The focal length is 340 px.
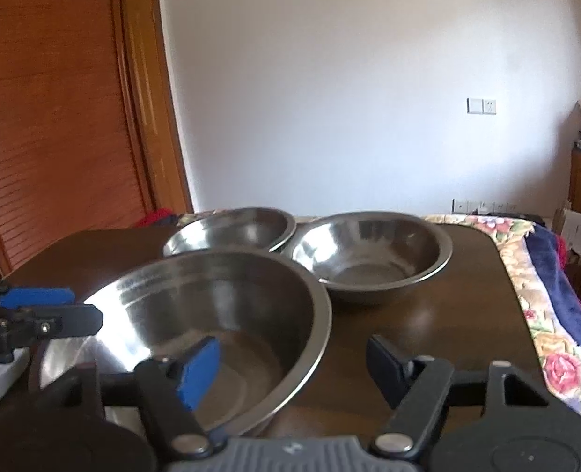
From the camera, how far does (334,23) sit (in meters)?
1.66

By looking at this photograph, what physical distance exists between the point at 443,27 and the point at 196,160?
1.82 meters

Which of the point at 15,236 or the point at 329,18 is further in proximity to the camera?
the point at 329,18

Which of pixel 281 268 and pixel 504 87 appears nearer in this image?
pixel 281 268

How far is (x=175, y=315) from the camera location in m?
0.19

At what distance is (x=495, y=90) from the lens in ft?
4.87

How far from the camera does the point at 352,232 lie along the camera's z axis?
0.31 meters

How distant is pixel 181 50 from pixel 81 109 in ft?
4.41

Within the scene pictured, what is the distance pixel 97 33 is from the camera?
3.158 ft

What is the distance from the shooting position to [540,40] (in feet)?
4.08

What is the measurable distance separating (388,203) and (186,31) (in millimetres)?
1762

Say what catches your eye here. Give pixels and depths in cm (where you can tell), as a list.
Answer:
- floral bedcover (545,337): 56.2 cm
- large steel bowl (222,309)
- slatted wardrobe (34,140): 80.9 cm

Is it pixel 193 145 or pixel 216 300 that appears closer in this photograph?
pixel 216 300

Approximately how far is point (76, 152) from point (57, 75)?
286mm

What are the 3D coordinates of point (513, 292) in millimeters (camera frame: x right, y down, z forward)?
(180, 42, 232)

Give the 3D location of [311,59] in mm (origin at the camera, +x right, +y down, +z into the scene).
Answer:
(114, -1026, 1798)

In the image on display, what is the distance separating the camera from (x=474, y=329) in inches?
8.10

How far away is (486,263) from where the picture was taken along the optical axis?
0.27 metres
